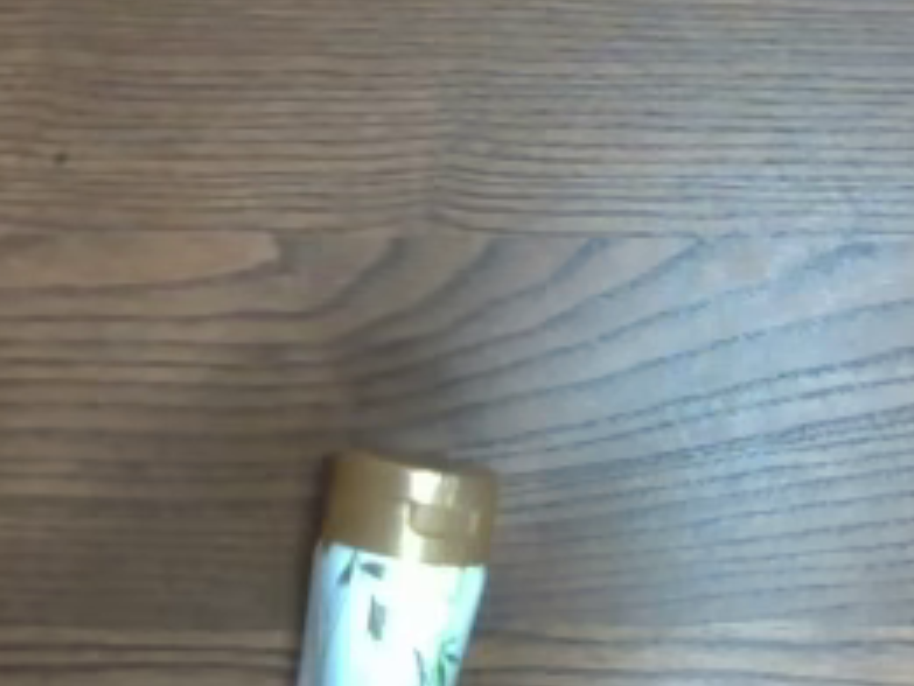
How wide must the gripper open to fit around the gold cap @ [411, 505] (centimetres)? Around 2.7 centimetres across.
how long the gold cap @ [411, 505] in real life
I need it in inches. Maybe 1.8 inches.
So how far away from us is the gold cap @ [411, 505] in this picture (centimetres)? About 30.2 centimetres.
